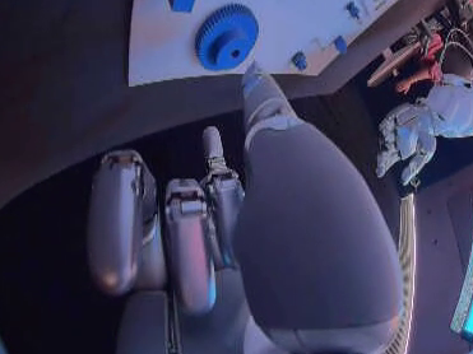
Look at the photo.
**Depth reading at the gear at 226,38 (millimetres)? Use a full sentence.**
Judging by eye, the gear at 226,38 is 130 mm from the camera.

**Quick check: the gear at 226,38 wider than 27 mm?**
yes

